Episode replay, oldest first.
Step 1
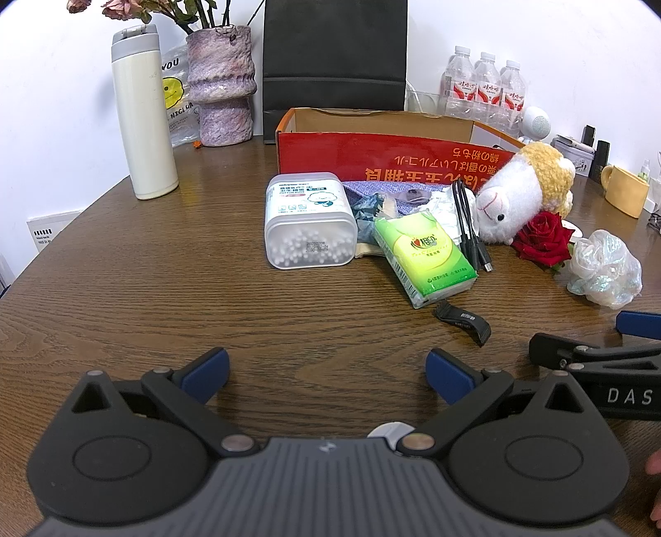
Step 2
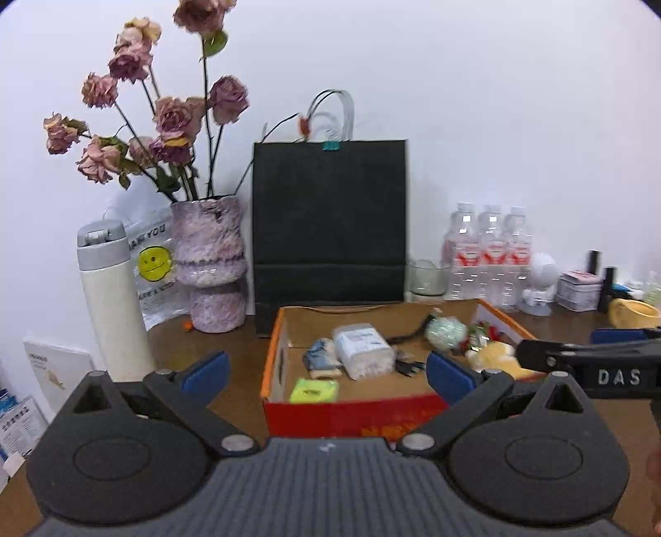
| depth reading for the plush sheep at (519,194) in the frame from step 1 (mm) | 216 |
